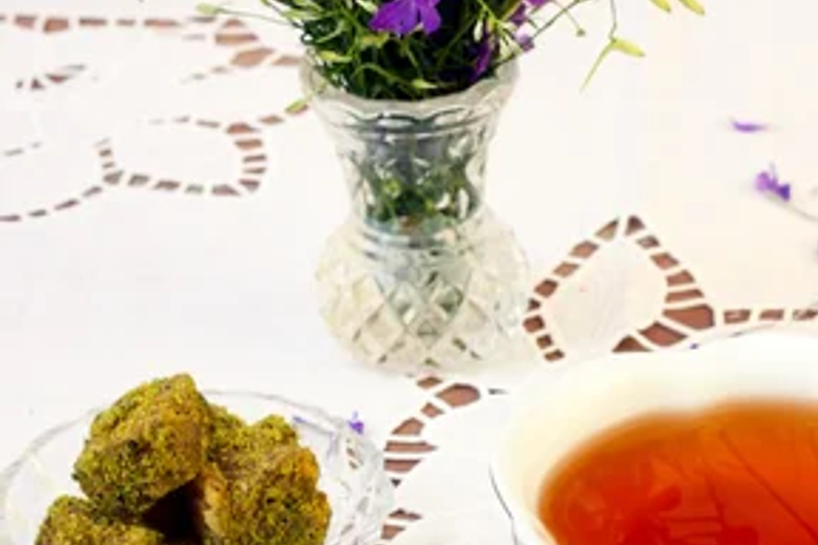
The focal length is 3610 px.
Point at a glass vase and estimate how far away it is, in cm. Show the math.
Location: (418, 228)
Opposite edges: (404, 100), (433, 364)
Size in the image = √((433 − 404)² + (364 − 100)²) = 266 px
True size ≈ 6.5 cm
Distance from the camera = focal length × true size ÷ size in the image = 3610 × 6.5 ÷ 266 = 88.2 cm
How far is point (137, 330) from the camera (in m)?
0.904
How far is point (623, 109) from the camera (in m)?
1.031
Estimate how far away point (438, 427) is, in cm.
85.4
